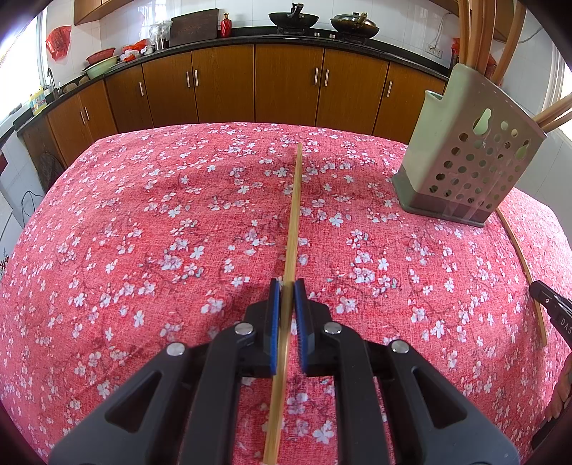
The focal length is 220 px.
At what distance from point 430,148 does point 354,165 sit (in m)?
0.087

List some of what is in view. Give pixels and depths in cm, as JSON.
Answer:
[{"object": "grey perforated utensil holder", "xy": [464, 157], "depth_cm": 12.2}, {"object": "red floral tablecloth", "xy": [142, 233], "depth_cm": 14.2}, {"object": "bamboo chopstick", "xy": [293, 214], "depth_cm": 15.1}]

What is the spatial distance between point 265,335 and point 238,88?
4.301 ft

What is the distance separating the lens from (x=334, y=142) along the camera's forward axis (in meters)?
0.238

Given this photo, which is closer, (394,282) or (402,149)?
(394,282)

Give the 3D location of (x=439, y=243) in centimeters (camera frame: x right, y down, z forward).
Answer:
(13.1, 0.8, 15.2)

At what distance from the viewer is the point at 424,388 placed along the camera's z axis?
0.145 feet

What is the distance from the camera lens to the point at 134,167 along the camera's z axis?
19.6cm

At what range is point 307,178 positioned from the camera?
7.50 inches

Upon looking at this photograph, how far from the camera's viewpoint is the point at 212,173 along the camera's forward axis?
0.188 m

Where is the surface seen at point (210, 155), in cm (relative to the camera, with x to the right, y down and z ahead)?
(-7.7, -8.1, 20.8)

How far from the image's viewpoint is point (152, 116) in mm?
1133

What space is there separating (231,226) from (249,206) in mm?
23

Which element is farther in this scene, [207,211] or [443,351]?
[207,211]

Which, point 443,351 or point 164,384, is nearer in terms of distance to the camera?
point 164,384

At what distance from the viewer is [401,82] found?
2.938 ft

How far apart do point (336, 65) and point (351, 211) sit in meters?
1.158

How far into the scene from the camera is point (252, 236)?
0.482 ft
